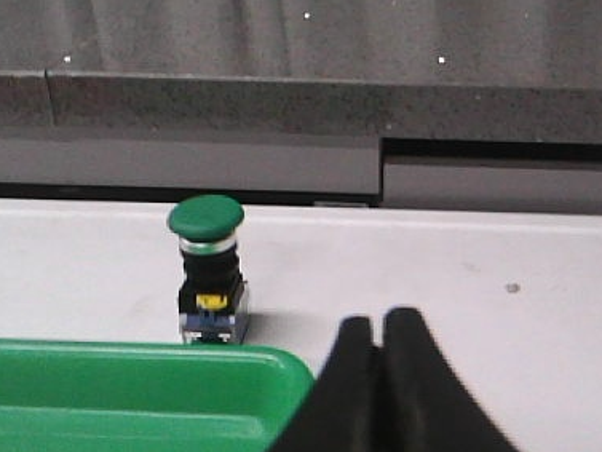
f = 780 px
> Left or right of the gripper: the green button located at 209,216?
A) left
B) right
A
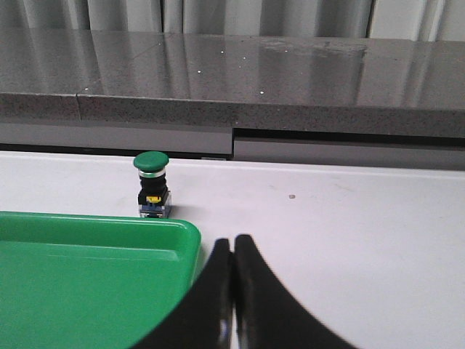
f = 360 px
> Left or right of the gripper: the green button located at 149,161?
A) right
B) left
B
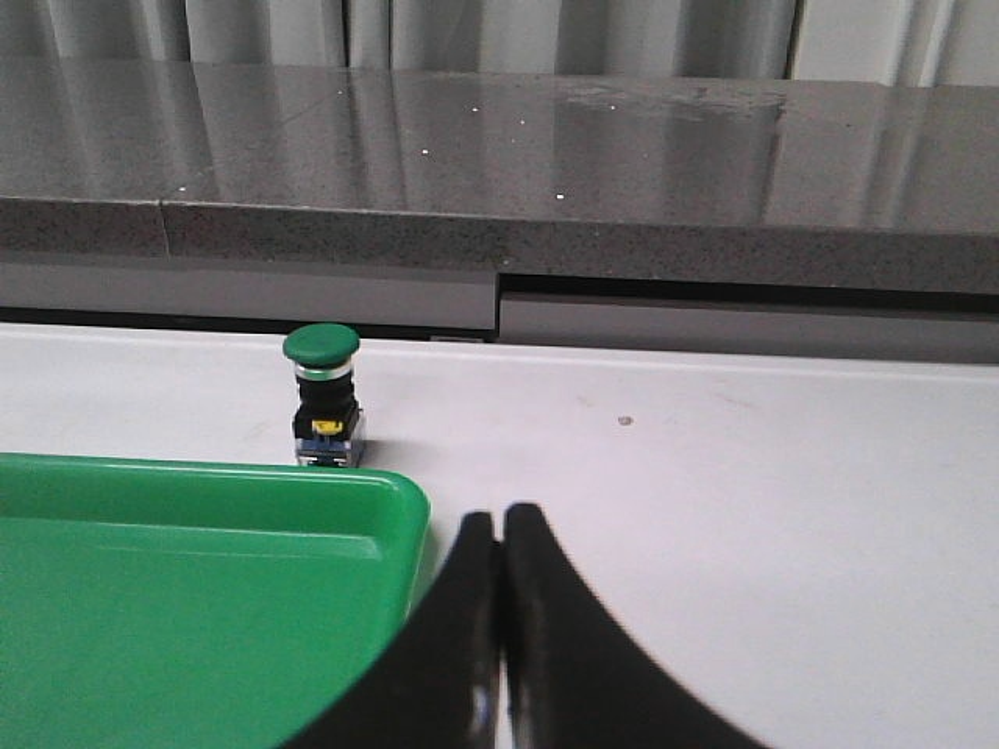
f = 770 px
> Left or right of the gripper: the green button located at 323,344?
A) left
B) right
A
